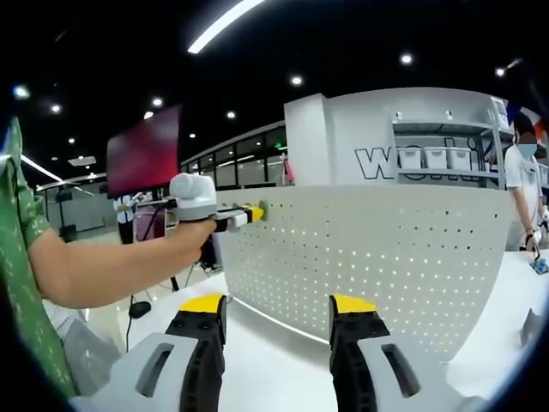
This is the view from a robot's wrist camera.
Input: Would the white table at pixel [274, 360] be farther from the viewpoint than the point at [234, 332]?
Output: no
